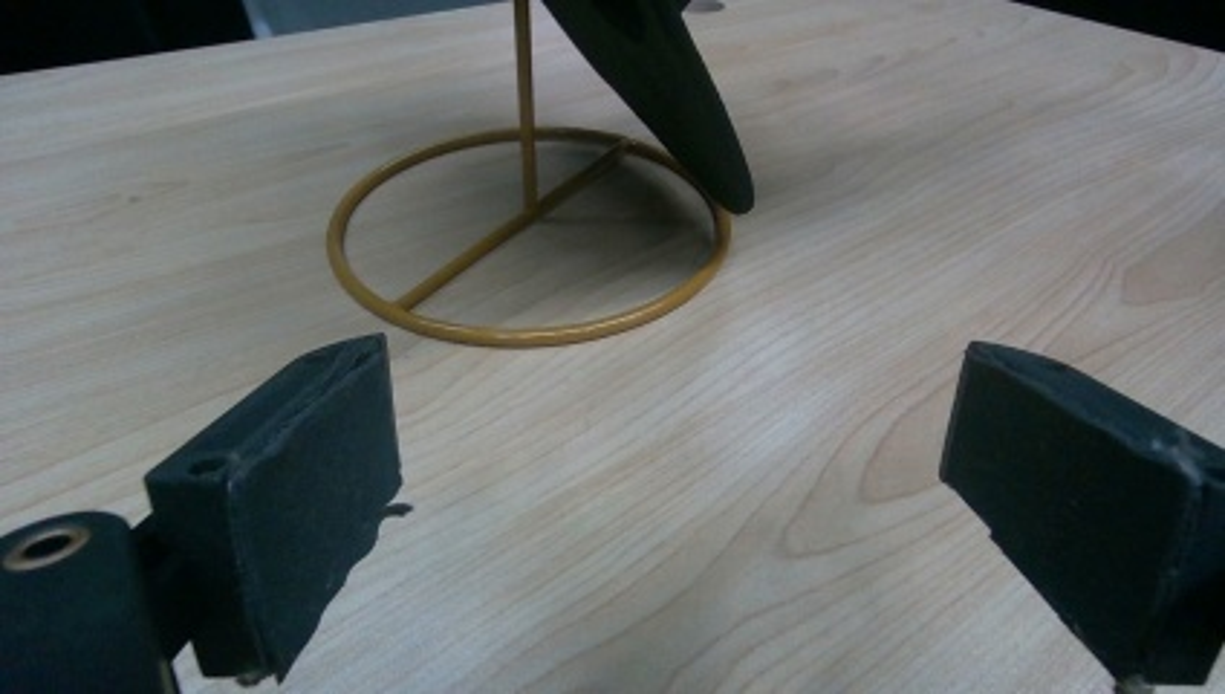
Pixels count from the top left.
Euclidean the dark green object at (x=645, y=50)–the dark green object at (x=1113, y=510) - 15.3 centimetres
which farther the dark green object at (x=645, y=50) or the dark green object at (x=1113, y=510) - the dark green object at (x=645, y=50)
